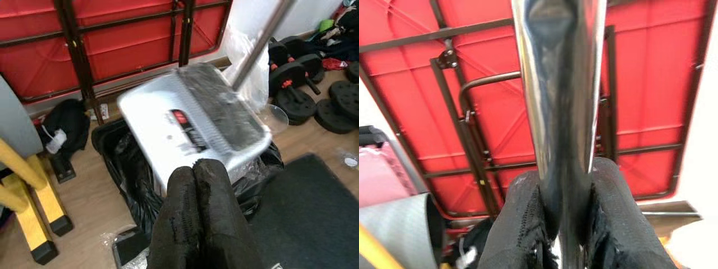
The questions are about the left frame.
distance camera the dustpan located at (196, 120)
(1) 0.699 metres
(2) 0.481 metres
(2)
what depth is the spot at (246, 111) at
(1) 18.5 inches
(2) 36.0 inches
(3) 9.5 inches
(1)
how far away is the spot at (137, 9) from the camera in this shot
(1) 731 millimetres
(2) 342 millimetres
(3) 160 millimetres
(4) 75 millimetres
(1)
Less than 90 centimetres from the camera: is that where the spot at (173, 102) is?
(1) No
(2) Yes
(2)
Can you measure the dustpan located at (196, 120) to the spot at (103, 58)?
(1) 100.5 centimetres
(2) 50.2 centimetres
(2)
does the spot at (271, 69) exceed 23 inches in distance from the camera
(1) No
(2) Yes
(2)
